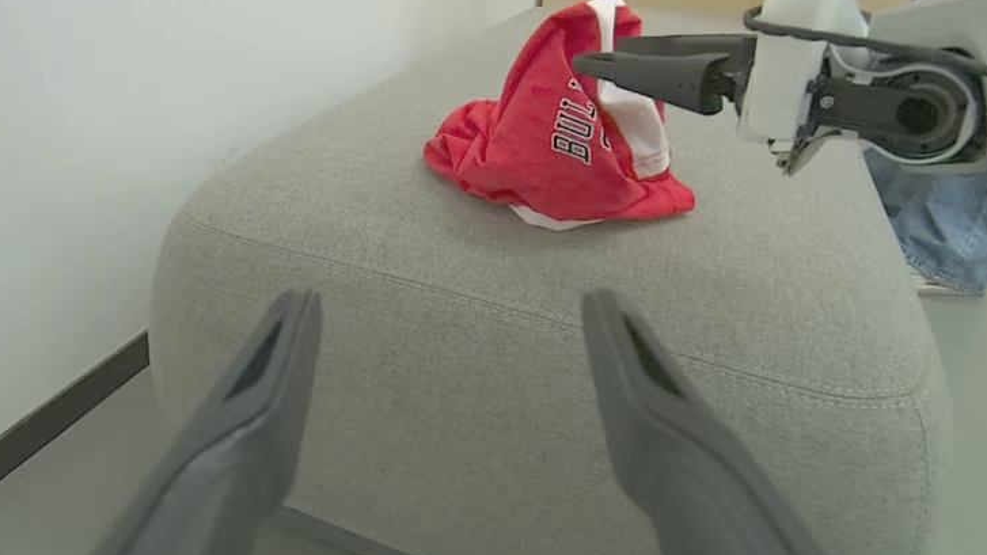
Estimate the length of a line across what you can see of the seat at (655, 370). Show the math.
Real size ≈ 51.5 cm
Endpoints: (213, 177), (938, 494)
Size in the image = √((938 - 213)² + (494 - 177)²) = 791 px
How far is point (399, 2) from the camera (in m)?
1.22
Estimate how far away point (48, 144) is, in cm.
63.9
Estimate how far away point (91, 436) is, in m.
0.72
